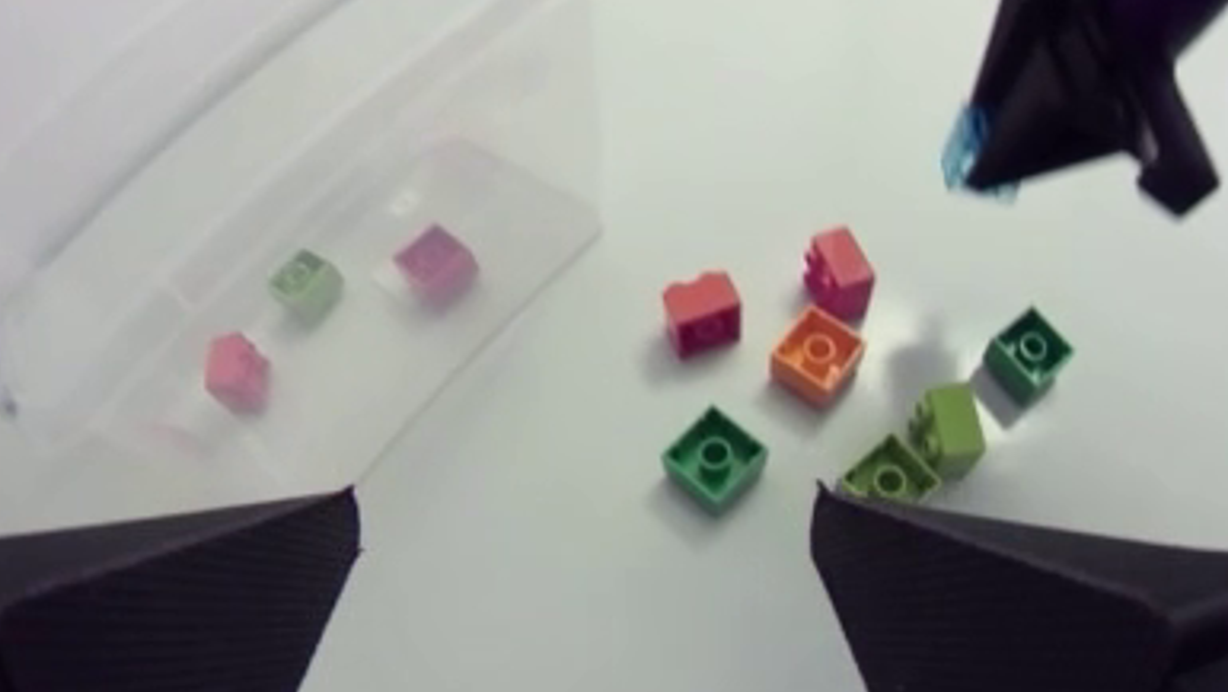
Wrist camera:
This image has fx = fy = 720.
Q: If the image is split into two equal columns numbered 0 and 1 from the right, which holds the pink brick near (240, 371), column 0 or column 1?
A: column 1
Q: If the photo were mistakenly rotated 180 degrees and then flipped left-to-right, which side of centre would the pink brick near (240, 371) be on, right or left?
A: left
